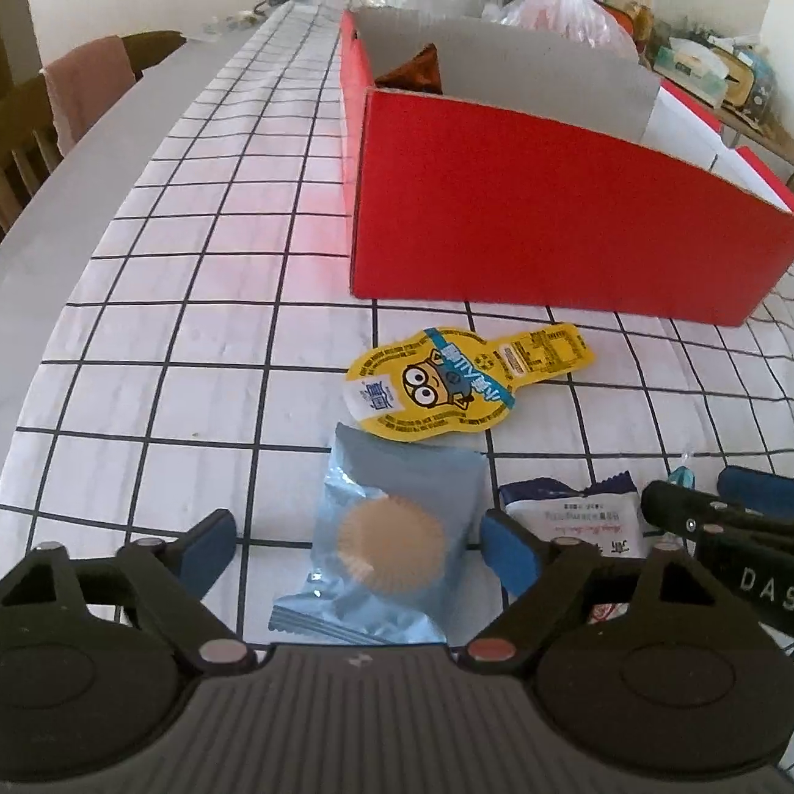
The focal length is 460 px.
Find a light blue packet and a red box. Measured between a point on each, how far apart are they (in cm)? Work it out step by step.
Light blue packet: at (440, 480), depth ≈ 16.5 cm
Red box: at (558, 180), depth ≈ 15.0 cm
Gap across the image ≈ 12.5 cm
Depth gap = 16.5 - 15.0 = 1.5 cm
Straight-line distance = √(gap across the image² + depth gap²) = √(12.5² + 1.5²) = 12.6 cm
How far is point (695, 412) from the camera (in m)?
0.197
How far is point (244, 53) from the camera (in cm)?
42.7
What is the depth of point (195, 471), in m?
0.167
